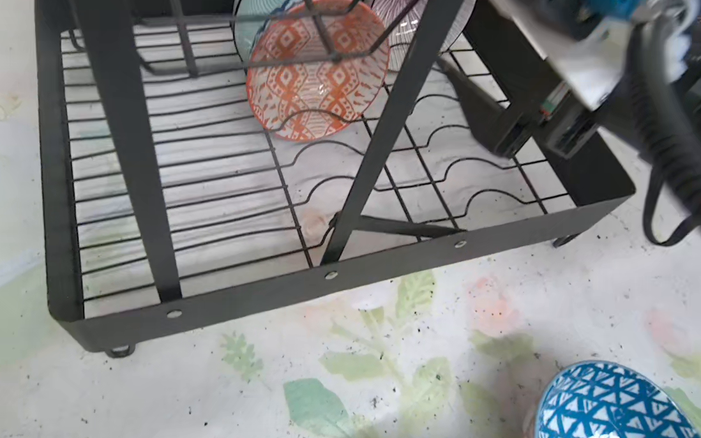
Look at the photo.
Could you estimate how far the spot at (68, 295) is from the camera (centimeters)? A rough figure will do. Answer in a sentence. In camera coordinates, the spot at (68, 295) has a depth of 23 cm.
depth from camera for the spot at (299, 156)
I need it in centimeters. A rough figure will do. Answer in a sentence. The spot at (299, 156) lies at roughly 38 cm from the camera.
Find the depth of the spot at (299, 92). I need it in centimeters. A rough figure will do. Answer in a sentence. Looking through the camera, the spot at (299, 92) is about 39 cm away.
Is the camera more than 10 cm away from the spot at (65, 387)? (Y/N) Y
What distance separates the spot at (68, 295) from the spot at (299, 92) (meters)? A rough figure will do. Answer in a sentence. The direct distance between the spot at (68, 295) and the spot at (299, 92) works out to 0.24 m.
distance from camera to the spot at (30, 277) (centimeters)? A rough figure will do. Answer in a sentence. Seen from the camera, the spot at (30, 277) lies at a depth of 27 cm.
